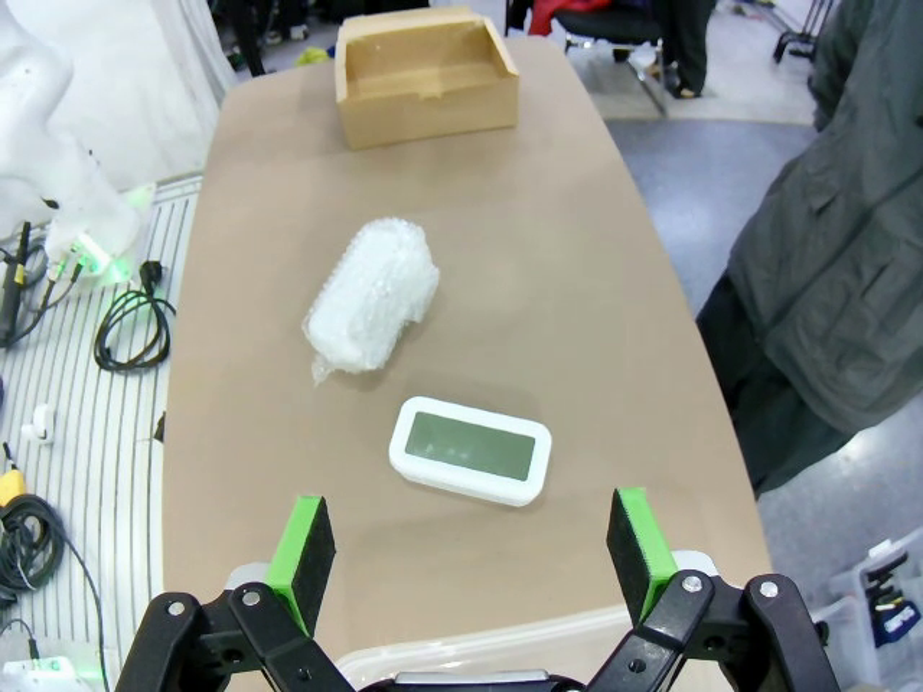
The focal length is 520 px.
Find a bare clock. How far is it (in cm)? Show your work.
Location: (472, 450)
Edges: (394, 433), (546, 468)
Apparent size = sqrt((546 - 394)**2 + (468 - 433)**2) = 156 px
Real size ~ 13.5 cm
Distance = focal length * real size / apparent size = 520 * 13.5 / 156 = 45.0 cm
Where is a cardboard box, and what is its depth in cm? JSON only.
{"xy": [424, 71], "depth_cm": 76.9}
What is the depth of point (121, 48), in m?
1.280
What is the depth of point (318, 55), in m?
1.878
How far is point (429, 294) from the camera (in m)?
0.537
